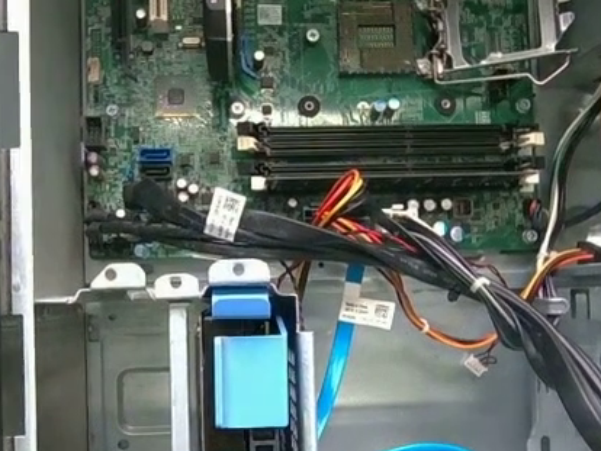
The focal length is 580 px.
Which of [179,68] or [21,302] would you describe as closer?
[21,302]

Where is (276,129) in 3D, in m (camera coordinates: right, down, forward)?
(-0.013, -0.049, 0.305)

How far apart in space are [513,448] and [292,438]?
210 millimetres

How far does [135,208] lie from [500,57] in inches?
8.02

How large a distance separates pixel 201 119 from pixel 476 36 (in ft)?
0.516

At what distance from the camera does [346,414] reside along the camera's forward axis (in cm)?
31.8

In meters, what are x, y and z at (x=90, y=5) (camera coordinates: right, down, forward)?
(-0.113, -0.119, 0.310)

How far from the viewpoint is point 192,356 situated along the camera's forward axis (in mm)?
166

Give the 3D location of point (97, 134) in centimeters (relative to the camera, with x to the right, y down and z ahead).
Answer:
(-10.5, -4.8, 29.6)

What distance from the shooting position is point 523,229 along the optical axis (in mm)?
325

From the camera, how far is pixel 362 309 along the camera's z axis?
10.53 inches

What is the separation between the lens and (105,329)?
0.998ft

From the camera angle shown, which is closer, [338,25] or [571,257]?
[571,257]

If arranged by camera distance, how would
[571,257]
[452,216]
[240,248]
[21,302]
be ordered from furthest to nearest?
1. [452,216]
2. [571,257]
3. [240,248]
4. [21,302]

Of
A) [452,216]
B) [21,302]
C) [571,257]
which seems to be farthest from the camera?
[452,216]

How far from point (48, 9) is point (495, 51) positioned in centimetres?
23.0

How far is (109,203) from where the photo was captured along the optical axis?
29.8 cm

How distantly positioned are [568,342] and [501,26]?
0.182m

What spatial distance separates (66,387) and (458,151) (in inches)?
9.13

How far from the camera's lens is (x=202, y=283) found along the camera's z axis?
6.52 inches

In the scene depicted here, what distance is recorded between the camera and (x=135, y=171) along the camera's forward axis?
30.1 cm

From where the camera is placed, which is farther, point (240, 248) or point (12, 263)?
point (240, 248)

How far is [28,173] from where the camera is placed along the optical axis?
0.150 m
